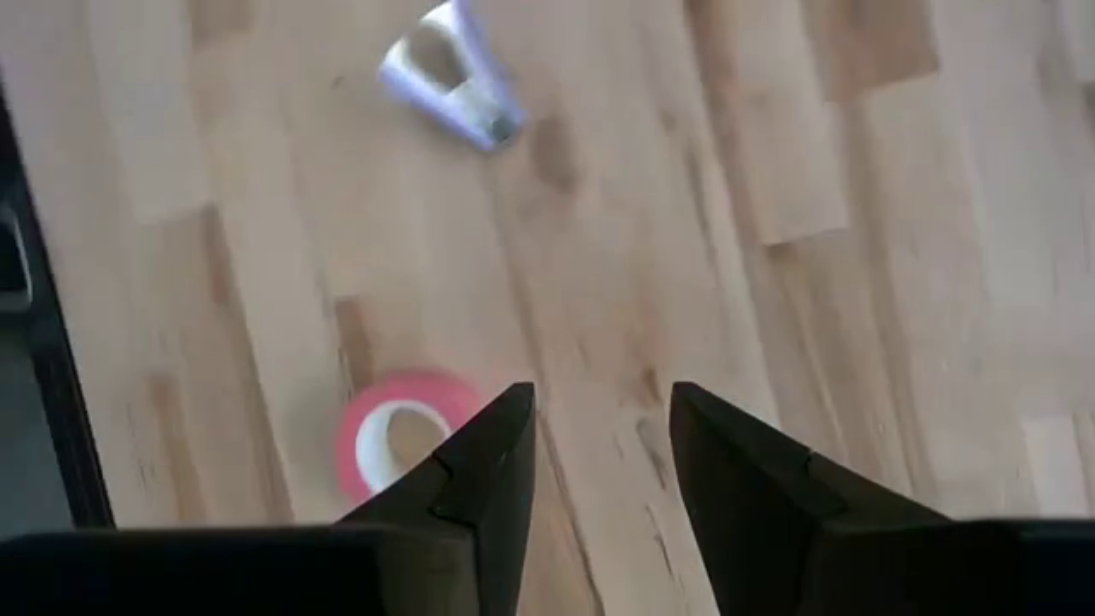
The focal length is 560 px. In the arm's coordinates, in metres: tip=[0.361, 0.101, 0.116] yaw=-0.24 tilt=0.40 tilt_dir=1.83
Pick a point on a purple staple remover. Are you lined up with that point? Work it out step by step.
Purple staple remover: at (476, 110)
Where the gripper would land: (642, 349)
Offset right in the image ≈ -0.065 m
Offset up in the image ≈ 0.095 m
Image right, in the arm's axes = (cos(yaw), sin(yaw)) = (cos(-0.24), sin(-0.24)) = (0.971, -0.238)
Image up, in the arm's axes = (-sin(yaw), cos(yaw)) = (0.238, 0.971)
Move = offset right × image right + offset up × image up = -0.065 × (0.971, -0.238) + 0.095 × (0.238, 0.971) = (-0.041, 0.108) m
Goal = tip + move = (0.361, 0.101) + (-0.041, 0.108) = (0.320, 0.209) m
Length of the move = √((-0.041)² + 0.108²) = 0.116 m
Lined up (within 0.02 m)? 0.116 ≥ 0.02, so no
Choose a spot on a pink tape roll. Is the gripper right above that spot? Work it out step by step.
Pink tape roll: at (432, 394)
Where the gripper would land: (642, 349)
Offset right in the image ≈ -0.083 m
Offset up in the image ≈ -0.018 m
Image right, in the arm's axes = (cos(yaw), sin(yaw)) = (cos(-0.24), sin(-0.24)) = (0.971, -0.238)
Image up, in the arm's axes = (-sin(yaw), cos(yaw)) = (0.238, 0.971)
Move = offset right × image right + offset up × image up = -0.083 × (0.971, -0.238) + (-0.018) × (0.238, 0.971) = (-0.085, 0.002) m
Goal = tip + move = (0.361, 0.101) + (-0.085, 0.002) = (0.276, 0.103) m
Length of the move = √((-0.085)² + 0.002²) = 0.085 m
Lined up (within 0.02 m)? 0.085 ≥ 0.02, so no
